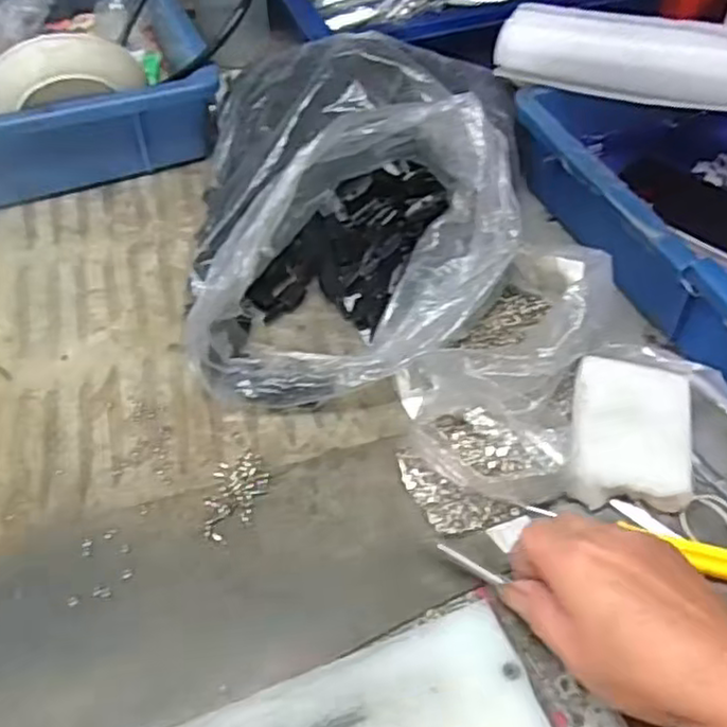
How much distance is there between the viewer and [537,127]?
49.6 centimetres

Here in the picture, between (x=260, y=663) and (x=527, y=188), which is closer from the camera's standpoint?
(x=260, y=663)

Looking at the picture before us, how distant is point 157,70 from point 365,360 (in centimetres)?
37.2

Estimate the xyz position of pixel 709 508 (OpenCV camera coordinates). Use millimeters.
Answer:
(186, 78, 391)

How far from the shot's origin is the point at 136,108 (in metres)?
0.521

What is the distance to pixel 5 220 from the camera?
1.784 ft

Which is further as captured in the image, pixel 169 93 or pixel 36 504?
pixel 169 93

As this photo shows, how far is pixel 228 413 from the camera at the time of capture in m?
0.437

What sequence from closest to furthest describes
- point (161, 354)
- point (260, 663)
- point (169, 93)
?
point (260, 663), point (161, 354), point (169, 93)

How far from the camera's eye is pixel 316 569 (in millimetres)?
368

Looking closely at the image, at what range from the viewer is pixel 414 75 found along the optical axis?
46.7 cm

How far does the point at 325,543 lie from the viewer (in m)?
0.379

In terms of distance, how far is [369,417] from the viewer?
1.413ft

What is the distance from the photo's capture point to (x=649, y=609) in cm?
28.0

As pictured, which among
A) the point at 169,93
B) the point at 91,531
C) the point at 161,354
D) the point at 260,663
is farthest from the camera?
the point at 169,93

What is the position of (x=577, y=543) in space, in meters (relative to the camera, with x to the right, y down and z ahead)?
(0.089, 0.074, 0.302)

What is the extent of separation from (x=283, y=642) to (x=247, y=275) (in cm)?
18.6

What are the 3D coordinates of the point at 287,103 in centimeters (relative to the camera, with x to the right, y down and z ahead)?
(-5.2, -17.8, 50.0)

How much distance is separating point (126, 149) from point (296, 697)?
0.405 meters

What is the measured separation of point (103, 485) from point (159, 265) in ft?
0.588

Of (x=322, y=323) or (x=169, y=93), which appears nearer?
(x=322, y=323)

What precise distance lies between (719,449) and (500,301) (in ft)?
0.535

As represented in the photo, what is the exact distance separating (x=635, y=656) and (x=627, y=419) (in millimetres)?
153
